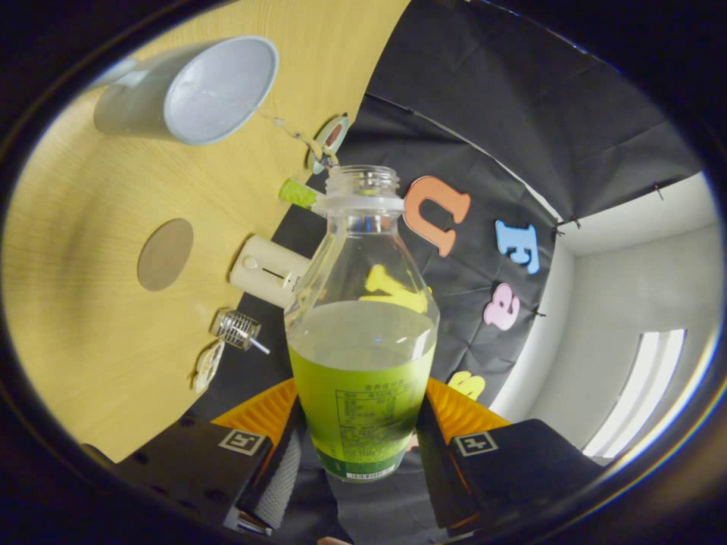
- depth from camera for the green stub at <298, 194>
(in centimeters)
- approx. 51.3 cm
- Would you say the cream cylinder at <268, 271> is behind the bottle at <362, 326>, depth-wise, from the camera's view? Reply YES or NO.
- YES
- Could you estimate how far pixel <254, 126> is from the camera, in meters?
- approx. 0.270 m
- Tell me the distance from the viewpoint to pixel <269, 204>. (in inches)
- approx. 22.3 in
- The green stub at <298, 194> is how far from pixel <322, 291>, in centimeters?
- approx. 49.1 cm
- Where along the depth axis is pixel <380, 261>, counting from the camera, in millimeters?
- approx. 91 mm
